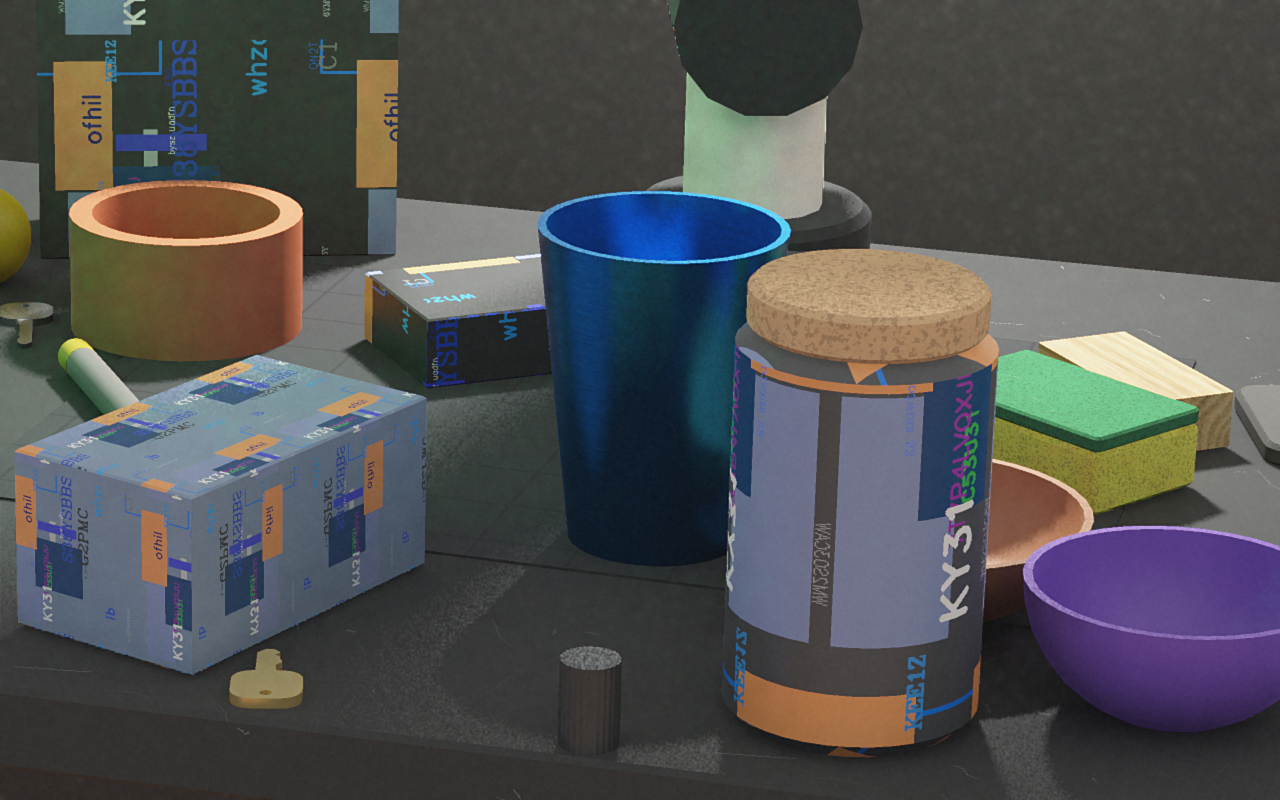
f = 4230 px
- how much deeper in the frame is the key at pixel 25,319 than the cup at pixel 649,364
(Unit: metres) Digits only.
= 0.27
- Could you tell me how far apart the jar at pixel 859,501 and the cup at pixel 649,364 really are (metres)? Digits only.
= 0.17
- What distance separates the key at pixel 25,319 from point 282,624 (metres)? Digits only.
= 0.35
